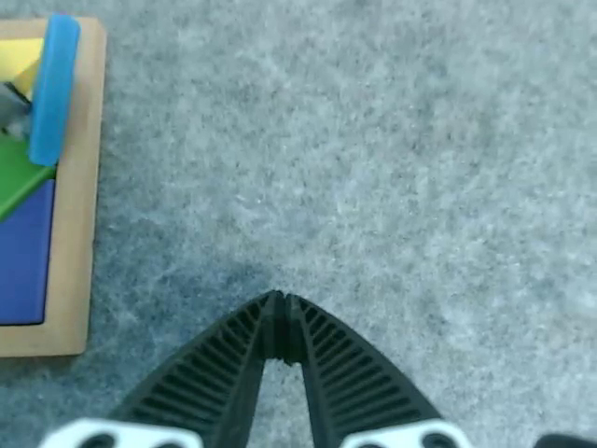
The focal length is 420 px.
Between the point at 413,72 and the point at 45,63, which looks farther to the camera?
the point at 413,72

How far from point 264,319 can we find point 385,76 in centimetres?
10.2

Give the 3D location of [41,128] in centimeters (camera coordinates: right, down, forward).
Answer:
(-8.7, -3.1, 13.7)

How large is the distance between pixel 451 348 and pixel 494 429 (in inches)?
1.07

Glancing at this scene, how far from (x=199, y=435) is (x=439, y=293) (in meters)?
0.091

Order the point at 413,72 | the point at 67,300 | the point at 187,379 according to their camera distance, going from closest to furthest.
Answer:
the point at 187,379 → the point at 67,300 → the point at 413,72

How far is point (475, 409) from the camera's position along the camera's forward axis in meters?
0.134

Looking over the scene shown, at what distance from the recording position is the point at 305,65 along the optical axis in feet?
0.523

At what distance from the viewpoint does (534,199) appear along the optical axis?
148 millimetres

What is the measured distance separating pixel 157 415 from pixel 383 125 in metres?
0.118

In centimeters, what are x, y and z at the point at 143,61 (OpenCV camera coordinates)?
(-6.3, -6.2, 16.0)

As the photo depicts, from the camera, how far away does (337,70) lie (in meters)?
0.159

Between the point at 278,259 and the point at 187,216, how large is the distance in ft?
0.117

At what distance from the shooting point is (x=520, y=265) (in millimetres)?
143

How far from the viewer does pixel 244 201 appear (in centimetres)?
14.9

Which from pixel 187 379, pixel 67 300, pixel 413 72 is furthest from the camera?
pixel 413 72

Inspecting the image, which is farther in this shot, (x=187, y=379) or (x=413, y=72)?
(x=413, y=72)

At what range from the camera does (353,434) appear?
7.9cm

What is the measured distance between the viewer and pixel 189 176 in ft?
0.494

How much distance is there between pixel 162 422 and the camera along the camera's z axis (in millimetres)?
81

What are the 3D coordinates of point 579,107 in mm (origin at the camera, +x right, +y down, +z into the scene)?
(99, -43, 155)

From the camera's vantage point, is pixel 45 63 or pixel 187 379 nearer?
pixel 187 379

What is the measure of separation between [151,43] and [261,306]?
11.2cm
